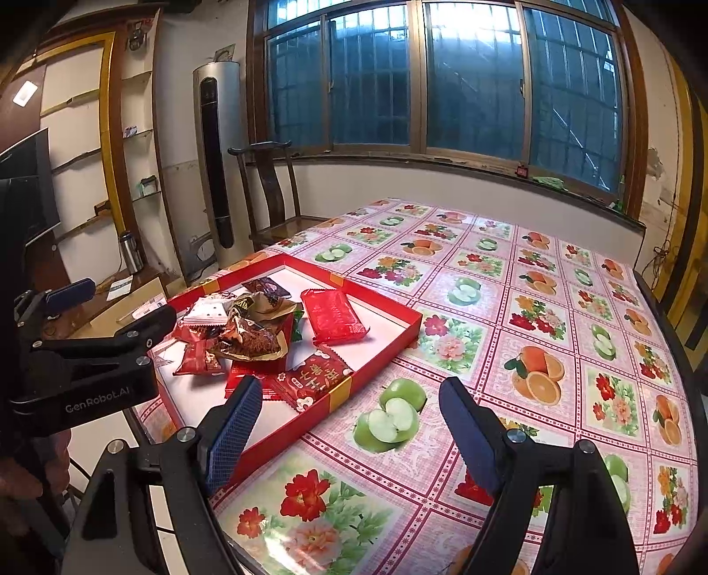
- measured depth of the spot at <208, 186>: 162.9 centimeters
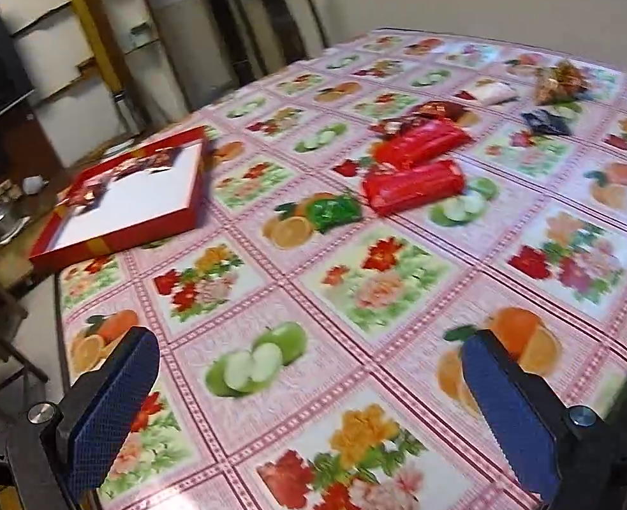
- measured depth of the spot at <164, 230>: 43.8 centimeters
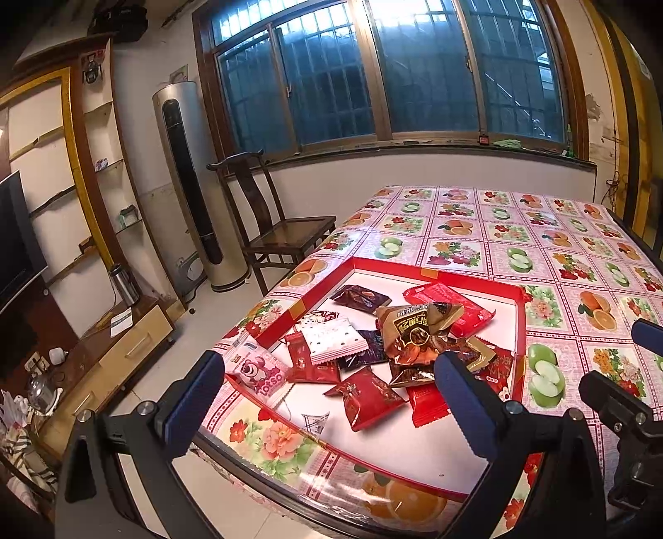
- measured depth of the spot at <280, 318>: 29.3 centimeters
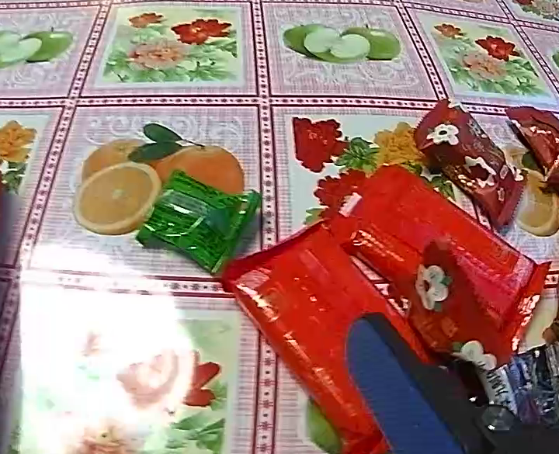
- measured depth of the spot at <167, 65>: 29.3 centimeters
